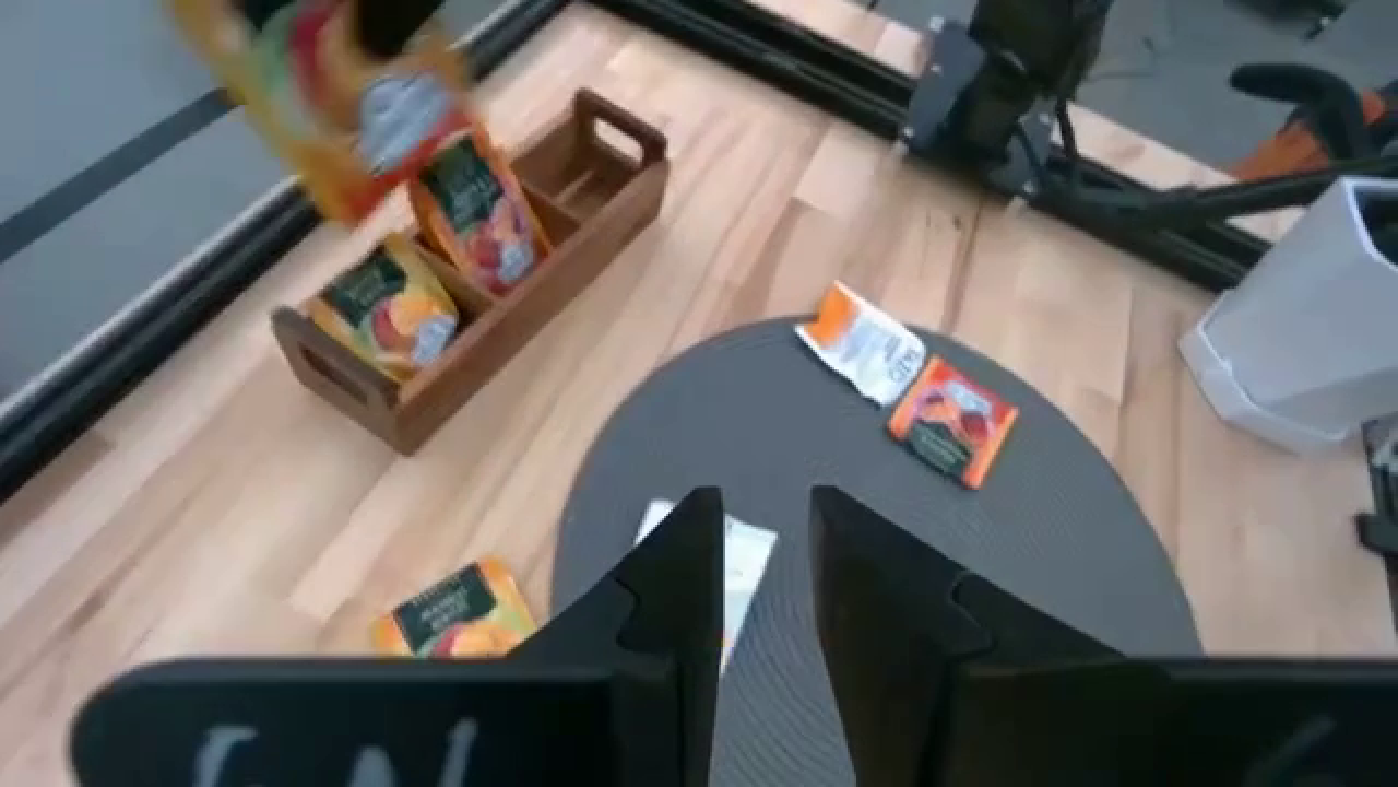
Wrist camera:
The orange mango-print tea sachet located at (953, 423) is the target. Which way does the wooden tray located at (595, 186) have to move in the image to reach it, right or left?
Answer: Right.
In the robot's view, is the orange mango-print tea sachet wider than 1 inch?
Answer: Yes.
Regarding the picture, is the wooden tray located at (595, 186) down or up from the orange mango-print tea sachet?
Answer: Up.
